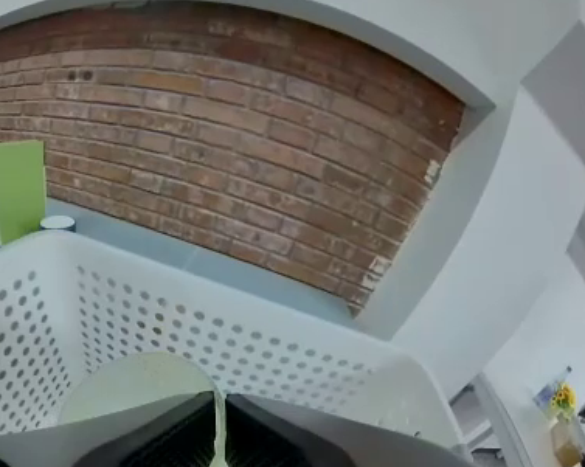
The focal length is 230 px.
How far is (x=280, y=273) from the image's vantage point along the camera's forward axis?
0.746 metres

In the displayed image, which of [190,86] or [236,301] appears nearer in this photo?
[236,301]

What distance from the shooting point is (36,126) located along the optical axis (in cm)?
50.8

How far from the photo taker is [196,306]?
0.158 m

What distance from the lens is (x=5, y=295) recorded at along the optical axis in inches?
3.14

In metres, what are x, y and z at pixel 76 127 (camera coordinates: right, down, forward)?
(-0.659, -0.392, 0.543)

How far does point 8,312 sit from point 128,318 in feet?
0.326

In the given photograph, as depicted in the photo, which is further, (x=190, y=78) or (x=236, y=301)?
(x=190, y=78)

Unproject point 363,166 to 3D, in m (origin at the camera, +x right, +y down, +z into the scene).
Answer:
(0.198, -0.183, 0.671)

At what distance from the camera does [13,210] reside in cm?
29.6

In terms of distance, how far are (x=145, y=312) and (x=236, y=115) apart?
0.592 metres

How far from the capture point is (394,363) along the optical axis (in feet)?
0.627

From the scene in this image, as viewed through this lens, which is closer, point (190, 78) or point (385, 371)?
point (385, 371)

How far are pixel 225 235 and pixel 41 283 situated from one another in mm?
584

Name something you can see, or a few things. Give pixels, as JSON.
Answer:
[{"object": "cup", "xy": [131, 387]}]

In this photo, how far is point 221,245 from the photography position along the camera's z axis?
0.706 metres

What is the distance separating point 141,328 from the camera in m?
0.159

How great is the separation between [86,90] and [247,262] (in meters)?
0.773
